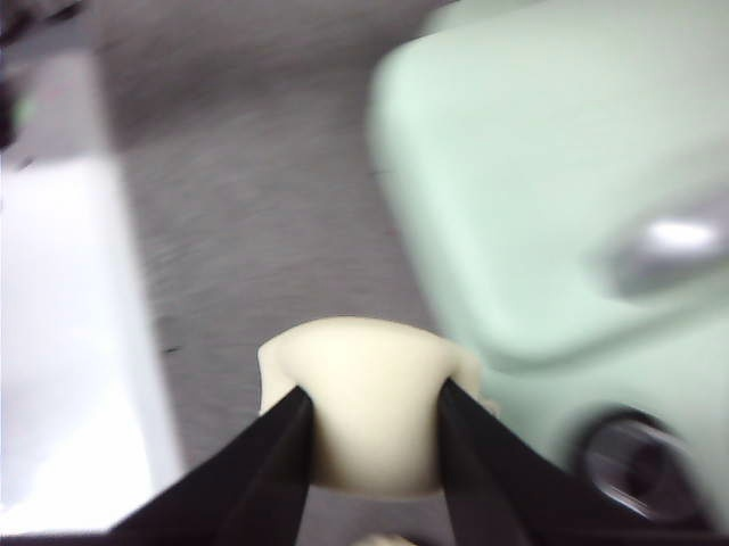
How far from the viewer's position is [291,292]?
289 millimetres

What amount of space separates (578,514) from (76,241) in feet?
1.02

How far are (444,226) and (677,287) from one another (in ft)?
0.29

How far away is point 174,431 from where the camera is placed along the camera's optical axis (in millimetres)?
266

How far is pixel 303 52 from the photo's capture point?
1.126 feet

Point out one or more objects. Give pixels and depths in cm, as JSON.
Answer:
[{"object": "smooth off-white bun", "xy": [362, 413], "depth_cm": 10.5}]

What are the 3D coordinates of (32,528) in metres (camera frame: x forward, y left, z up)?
(0.253, 0.169, -0.128)

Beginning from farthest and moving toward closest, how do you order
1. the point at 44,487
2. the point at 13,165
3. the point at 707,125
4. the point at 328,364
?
the point at 13,165, the point at 44,487, the point at 707,125, the point at 328,364

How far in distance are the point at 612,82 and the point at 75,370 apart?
0.987 feet

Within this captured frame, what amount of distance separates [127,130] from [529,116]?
0.25 m

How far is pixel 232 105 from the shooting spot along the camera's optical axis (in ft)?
1.09

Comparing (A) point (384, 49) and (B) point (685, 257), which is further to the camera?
(A) point (384, 49)

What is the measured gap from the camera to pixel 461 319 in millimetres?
208

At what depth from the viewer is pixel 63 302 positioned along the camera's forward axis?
0.29 metres

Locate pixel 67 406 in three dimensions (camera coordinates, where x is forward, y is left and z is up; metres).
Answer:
(0.271, 0.161, -0.071)

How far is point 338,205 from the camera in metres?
0.31

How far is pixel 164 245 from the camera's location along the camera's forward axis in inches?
11.82

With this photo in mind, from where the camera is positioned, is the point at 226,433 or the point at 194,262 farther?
the point at 194,262
